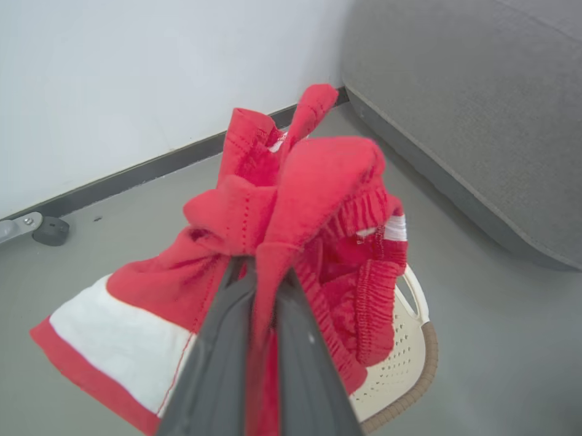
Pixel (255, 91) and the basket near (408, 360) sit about 558 mm from each other.
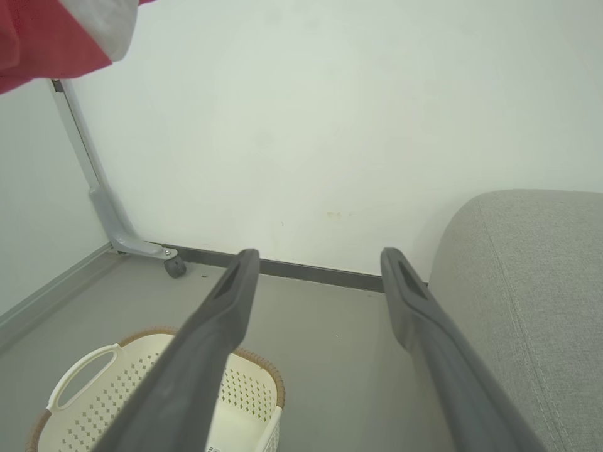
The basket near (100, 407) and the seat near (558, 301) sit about 625 mm from each other.
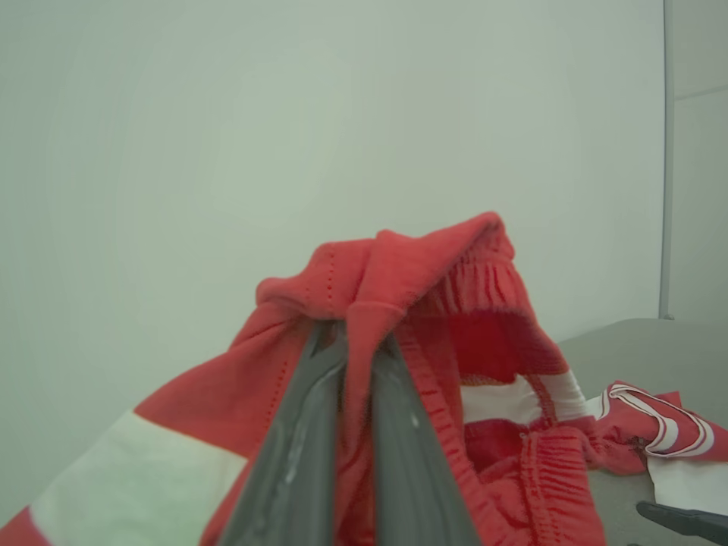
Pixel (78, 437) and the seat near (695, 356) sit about 1205 mm from each other.
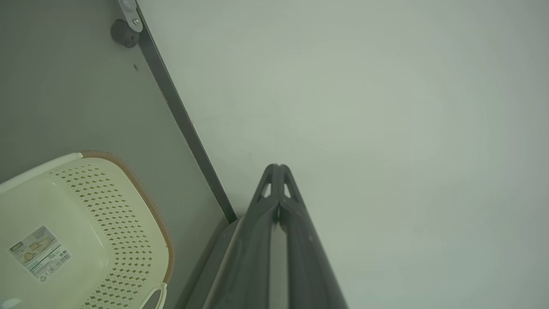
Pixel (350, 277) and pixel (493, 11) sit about 1044 mm from each other.
